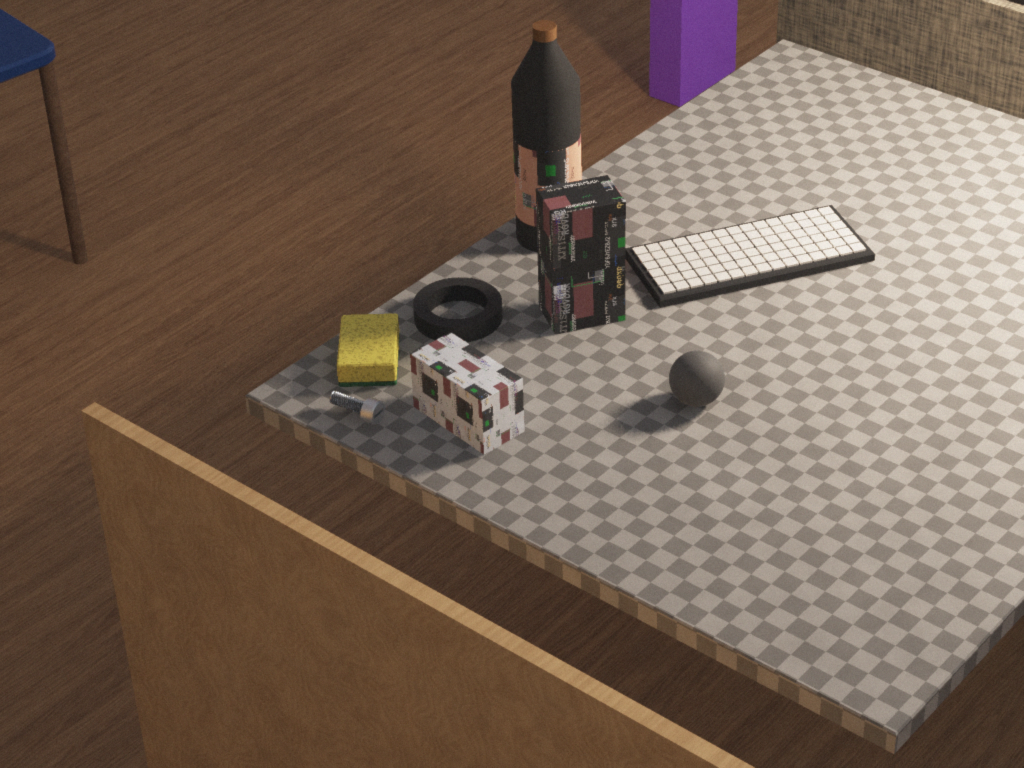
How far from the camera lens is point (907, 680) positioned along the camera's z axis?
2.17 metres

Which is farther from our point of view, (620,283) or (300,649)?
(620,283)

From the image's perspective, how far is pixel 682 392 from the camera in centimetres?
252.1

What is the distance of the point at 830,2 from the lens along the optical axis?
126.13 inches

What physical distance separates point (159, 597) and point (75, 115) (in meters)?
2.33

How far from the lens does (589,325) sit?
2689 millimetres

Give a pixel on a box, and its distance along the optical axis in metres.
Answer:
[581, 254], 2.623 metres

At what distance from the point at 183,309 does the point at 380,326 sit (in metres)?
1.43

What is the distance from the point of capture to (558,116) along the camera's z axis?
271.3 cm

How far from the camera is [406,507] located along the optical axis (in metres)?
3.52

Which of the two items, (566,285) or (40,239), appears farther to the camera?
(40,239)

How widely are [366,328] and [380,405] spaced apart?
0.15m

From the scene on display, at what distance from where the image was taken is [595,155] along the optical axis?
4.41 meters

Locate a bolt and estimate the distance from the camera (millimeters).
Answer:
[365,409], 2527 millimeters

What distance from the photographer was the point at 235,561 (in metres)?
2.34

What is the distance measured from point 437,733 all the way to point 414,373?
19.03 inches

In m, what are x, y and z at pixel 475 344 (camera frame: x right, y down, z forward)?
(-0.045, -0.049, 2.670)

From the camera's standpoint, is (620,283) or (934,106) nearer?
(620,283)

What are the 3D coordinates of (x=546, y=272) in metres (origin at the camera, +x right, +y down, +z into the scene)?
(0.043, -0.138, 2.659)
